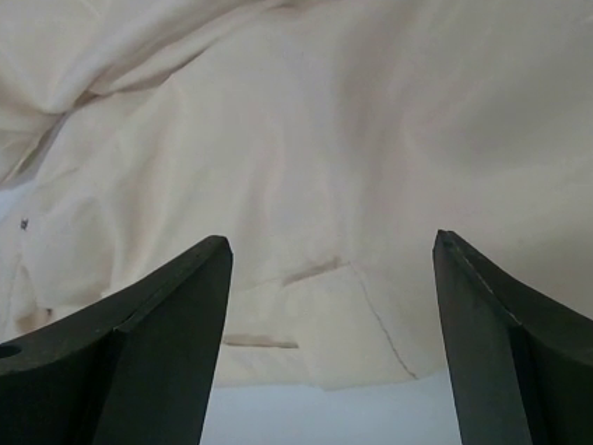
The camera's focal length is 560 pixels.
The camera's distance to the cloth at pixel (325, 49) comes out to 289 mm.
The horizontal offset in the image from the tool tip to the cloth at pixel (325, 49) is 7 mm to the left.
